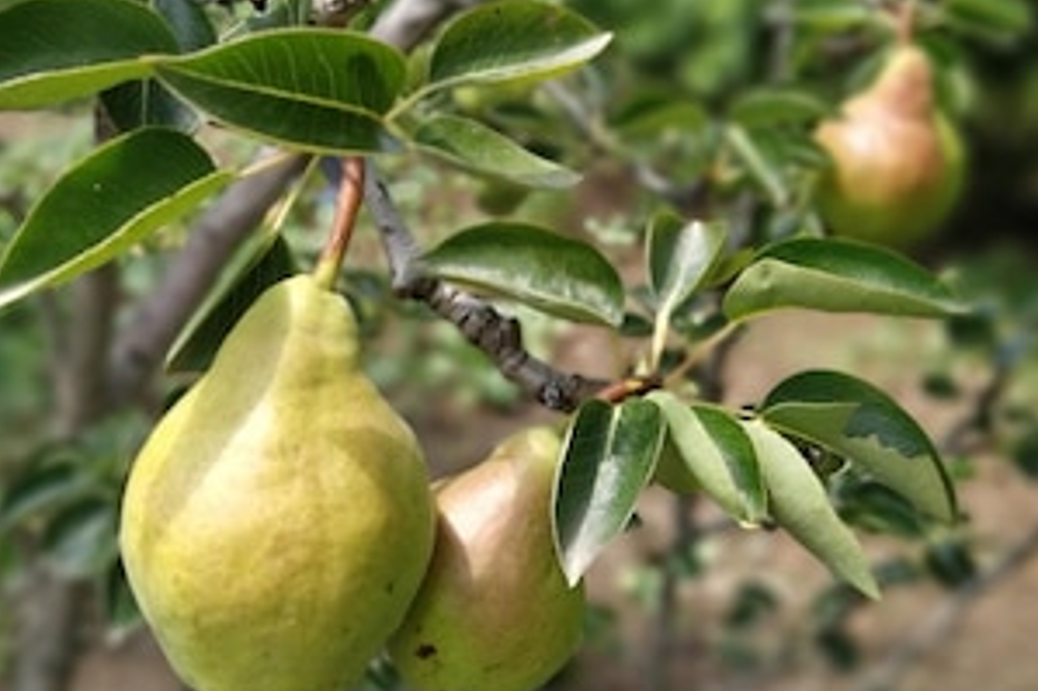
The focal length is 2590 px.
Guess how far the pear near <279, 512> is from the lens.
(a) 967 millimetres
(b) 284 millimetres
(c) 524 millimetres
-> (c)
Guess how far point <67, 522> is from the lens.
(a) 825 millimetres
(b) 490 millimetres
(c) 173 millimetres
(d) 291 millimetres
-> (a)
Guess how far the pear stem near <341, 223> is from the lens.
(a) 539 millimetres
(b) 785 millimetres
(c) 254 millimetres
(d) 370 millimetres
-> (a)
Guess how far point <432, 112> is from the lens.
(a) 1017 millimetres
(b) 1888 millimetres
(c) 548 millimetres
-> (c)
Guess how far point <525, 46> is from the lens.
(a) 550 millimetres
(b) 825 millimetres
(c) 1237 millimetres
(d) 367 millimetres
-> (a)
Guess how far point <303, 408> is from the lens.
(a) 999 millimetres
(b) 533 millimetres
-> (b)
